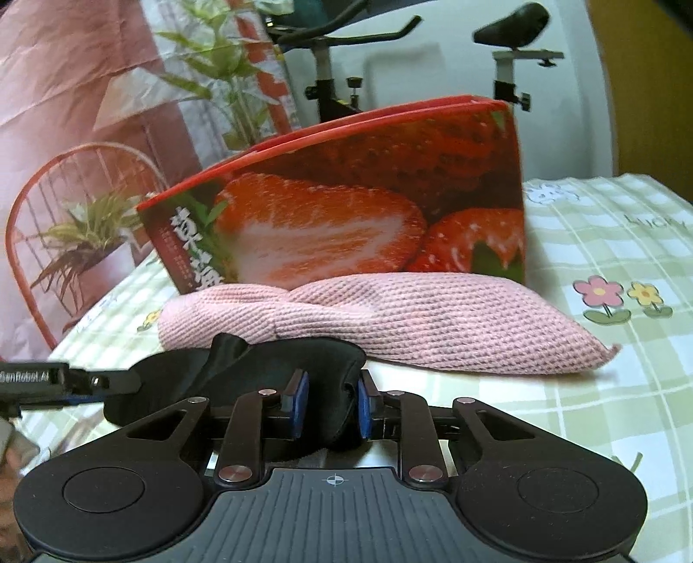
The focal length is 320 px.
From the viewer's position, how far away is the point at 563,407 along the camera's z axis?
0.12m

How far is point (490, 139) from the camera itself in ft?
0.45

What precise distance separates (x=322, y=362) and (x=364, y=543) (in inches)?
4.31

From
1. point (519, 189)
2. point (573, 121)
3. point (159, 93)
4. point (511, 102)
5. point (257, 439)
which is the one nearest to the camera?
point (257, 439)

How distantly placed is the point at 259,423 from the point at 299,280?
168 mm

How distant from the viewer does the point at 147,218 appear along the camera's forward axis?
0.26 meters

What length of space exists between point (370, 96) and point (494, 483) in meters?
1.39

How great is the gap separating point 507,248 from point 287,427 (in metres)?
0.16

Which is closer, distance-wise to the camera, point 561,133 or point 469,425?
point 469,425

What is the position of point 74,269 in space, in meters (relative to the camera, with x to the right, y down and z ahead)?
(-0.531, -0.069, 0.511)

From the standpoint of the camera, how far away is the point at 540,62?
536mm

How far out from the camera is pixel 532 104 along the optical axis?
0.80 meters

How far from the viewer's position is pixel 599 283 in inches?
6.92

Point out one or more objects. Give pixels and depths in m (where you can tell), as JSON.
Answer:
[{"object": "red strawberry box", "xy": [355, 202], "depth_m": 0.185}, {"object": "eye mask", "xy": [303, 367]}, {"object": "pink cloth", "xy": [389, 319], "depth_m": 0.181}]

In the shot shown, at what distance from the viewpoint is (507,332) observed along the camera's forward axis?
0.15m

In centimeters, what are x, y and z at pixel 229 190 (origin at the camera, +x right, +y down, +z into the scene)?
(-7.1, -7.8, 20.8)

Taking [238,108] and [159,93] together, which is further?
[238,108]

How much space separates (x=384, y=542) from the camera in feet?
0.13
